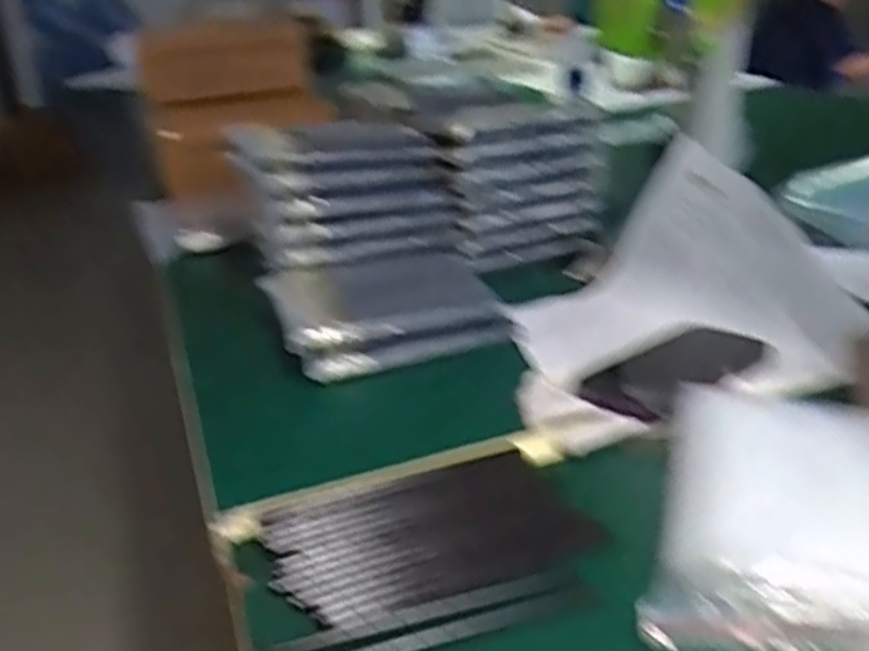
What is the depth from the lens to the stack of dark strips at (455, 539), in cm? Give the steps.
Edges: (270, 587), (566, 504)
True span across the view ≈ 18.3 cm
Span in the image = √((566 − 270)² + (587 − 504)²) = 307 px
Focal length ≈ 850 px
Distance = focal length × true span / span in the image = 850 × 18.3 / 307 = 50.7 cm
